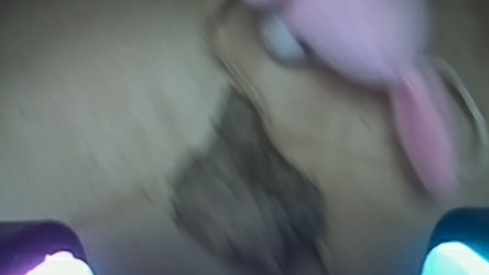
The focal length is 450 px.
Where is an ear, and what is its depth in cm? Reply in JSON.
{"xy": [420, 100], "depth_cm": 10.5}
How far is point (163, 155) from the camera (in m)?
0.13
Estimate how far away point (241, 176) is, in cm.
9.6
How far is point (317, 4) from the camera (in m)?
0.10
